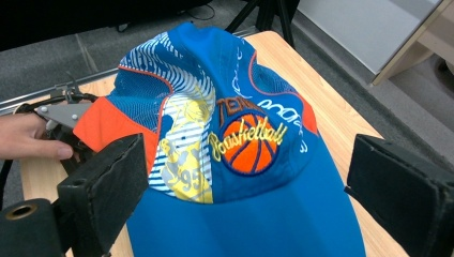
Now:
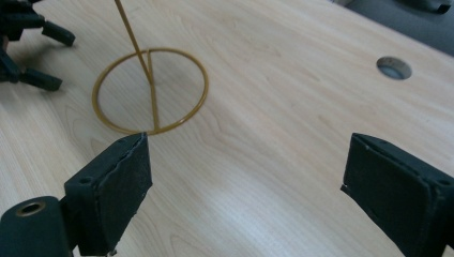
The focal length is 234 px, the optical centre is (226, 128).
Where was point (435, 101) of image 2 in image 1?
out of view
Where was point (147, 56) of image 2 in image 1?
hidden
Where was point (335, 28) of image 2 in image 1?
hidden
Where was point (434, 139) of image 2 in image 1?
out of view
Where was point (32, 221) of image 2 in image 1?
on the gripper
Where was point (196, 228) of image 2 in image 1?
out of view
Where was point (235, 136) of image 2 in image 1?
out of view
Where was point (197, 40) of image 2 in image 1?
hidden
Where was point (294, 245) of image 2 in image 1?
out of view
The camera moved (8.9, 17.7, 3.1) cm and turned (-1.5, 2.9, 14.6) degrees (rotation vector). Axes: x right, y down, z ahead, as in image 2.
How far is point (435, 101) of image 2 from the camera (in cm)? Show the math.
Match in image 1: out of view, so can't triangulate
Depth by eye ≈ 31.2 cm
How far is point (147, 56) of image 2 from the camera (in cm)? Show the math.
Match in image 1: hidden, so can't triangulate
Depth by eye ≈ 35.8 cm
